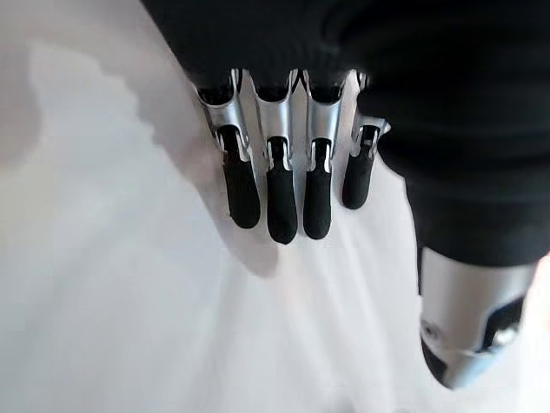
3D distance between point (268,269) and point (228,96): 9 cm.
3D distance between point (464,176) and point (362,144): 10 cm.
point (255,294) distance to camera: 15 cm.
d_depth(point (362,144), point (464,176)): 9 cm.
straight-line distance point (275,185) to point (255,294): 6 cm.
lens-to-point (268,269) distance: 15 cm.
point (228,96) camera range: 12 cm.
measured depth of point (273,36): 6 cm.
